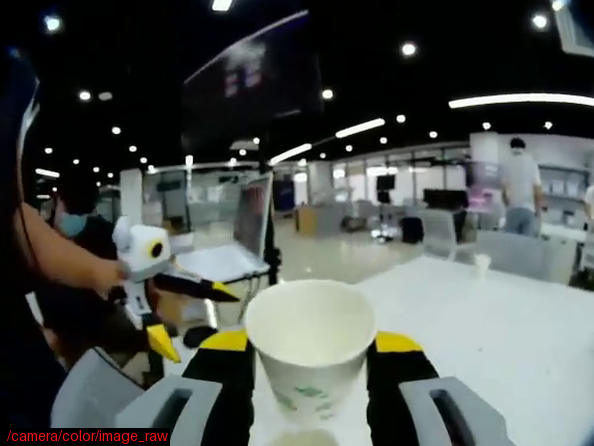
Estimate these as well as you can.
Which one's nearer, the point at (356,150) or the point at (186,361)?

the point at (186,361)

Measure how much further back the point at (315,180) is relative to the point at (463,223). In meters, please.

2.97 m

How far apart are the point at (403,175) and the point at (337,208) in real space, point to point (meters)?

2.16 m

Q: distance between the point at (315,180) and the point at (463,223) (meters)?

4.03 m

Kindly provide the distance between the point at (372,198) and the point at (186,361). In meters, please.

6.18 m

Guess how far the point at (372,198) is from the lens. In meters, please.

5.98 m

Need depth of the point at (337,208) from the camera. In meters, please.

5.76 m

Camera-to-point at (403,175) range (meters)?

5.58 m

